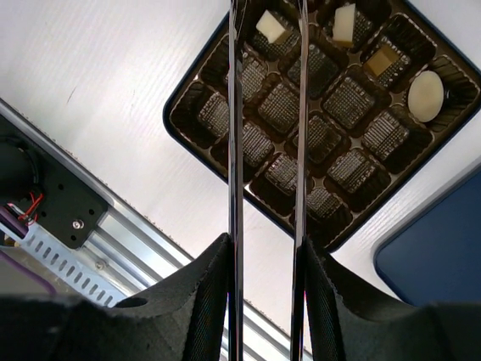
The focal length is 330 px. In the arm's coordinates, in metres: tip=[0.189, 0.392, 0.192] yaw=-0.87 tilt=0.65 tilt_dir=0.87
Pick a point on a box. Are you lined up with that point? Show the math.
Box: pixel (182, 97)
Where the gripper would land, going straight down: (292, 182)
Gap right in the picture ≈ -0.085 m
Gap up in the picture ≈ 0.073 m
Picture right, in the arm's axes = (cos(yaw), sin(yaw)) = (cos(-0.87), sin(-0.87)) = (0.645, -0.764)
Picture up, in the arm's axes = (-sin(yaw), cos(yaw)) = (0.764, 0.645)
Move = gap right × picture right + gap up × picture up = -0.085 × (0.645, -0.764) + 0.073 × (0.764, 0.645) = (0.001, 0.112) m
Target = tip + move = (0.189, 0.392) + (0.001, 0.112) = (0.190, 0.504) m
Length of the move = √(0.001² + 0.112²) = 0.112 m
Lined up (within 0.02 m)? 0.112 ≥ 0.02, so no
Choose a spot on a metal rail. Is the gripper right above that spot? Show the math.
Metal rail: pixel (86, 246)
Where the gripper would land, going straight down: (292, 182)
Gap right in the picture ≈ -0.229 m
Gap up in the picture ≈ -0.080 m
Picture right, in the arm's axes = (cos(yaw), sin(yaw)) = (cos(-0.87), sin(-0.87)) = (0.645, -0.764)
Picture up, in the arm's axes = (-sin(yaw), cos(yaw)) = (0.764, 0.645)
Move = gap right × picture right + gap up × picture up = -0.229 × (0.645, -0.764) + (-0.080) × (0.764, 0.645) = (-0.209, 0.123) m
Target = tip + move = (0.189, 0.392) + (-0.209, 0.123) = (-0.020, 0.515) m
Length of the move = √((-0.209)² + 0.123²) = 0.243 m
Lined up (within 0.02 m)? 0.243 ≥ 0.02, so no
